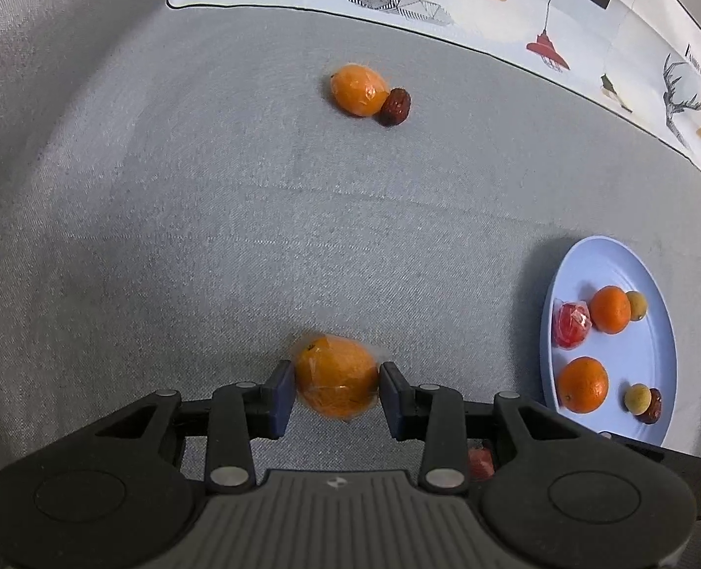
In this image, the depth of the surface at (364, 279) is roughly 0.210 metres.
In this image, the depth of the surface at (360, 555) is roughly 0.040 metres.
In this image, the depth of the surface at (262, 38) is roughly 0.248 metres.
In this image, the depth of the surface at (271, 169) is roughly 0.215 metres.
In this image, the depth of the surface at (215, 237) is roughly 0.194 metres.
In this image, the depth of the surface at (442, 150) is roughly 0.258 metres.
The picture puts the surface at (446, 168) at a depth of 0.253 metres.
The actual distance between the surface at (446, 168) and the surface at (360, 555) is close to 0.254 metres.
